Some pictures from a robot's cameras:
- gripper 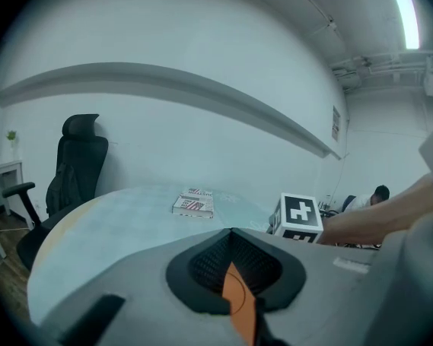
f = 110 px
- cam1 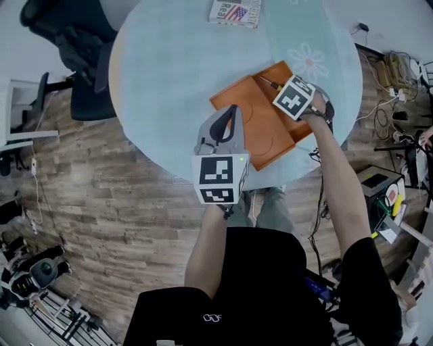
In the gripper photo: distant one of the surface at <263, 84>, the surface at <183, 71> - the surface at <263, 84>
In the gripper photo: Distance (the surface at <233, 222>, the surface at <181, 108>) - 0.779 meters
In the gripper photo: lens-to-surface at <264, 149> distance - 1.017 meters
